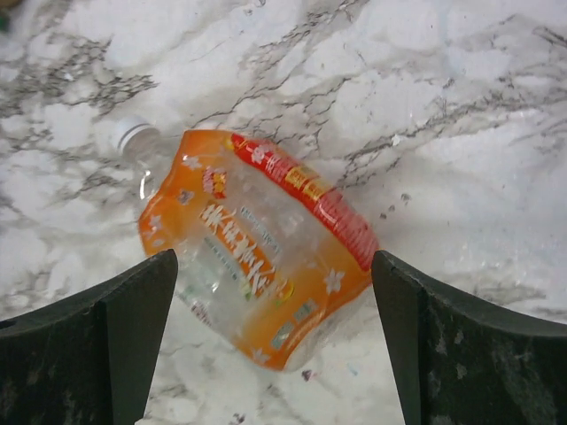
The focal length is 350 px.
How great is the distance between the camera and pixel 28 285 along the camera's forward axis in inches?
13.87

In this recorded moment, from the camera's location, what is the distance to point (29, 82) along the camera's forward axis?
1.028 feet

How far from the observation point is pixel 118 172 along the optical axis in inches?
11.66

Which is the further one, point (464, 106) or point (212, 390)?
point (212, 390)

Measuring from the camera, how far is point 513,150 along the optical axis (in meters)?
0.204

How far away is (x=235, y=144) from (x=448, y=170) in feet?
0.436

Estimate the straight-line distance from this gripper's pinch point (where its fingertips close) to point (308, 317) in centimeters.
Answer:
5.2

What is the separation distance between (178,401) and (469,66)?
34.8 cm

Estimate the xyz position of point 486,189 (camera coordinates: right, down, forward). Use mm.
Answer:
(123, -15, 211)

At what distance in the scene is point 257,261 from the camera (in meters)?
0.210

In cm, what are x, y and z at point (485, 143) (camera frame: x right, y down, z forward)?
(12.0, -4.3, 20.8)

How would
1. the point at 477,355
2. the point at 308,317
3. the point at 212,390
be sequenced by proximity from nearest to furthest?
the point at 477,355 < the point at 308,317 < the point at 212,390

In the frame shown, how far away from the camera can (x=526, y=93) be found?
0.649ft

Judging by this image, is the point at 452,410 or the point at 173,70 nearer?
the point at 452,410

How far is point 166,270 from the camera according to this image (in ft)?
0.456

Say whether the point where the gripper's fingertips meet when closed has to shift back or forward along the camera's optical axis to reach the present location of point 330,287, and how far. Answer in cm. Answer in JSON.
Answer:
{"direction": "forward", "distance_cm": 3.1}

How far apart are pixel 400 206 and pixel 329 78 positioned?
98mm

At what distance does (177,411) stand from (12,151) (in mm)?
293

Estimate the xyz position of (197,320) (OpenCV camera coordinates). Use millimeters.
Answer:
(-75, 90, 293)

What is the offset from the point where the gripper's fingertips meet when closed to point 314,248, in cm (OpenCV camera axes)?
(2.1, -0.2, 3.9)

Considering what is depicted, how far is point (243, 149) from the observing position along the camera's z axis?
20.0cm

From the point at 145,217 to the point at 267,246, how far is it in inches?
3.49

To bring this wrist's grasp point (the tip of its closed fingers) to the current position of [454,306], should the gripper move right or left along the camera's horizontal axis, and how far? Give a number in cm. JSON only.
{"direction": "right", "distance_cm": 4.7}

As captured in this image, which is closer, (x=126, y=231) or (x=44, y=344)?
(x=44, y=344)

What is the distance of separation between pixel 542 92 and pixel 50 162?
0.385m

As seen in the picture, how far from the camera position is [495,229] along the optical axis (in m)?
0.213

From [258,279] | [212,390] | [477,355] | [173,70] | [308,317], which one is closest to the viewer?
[477,355]
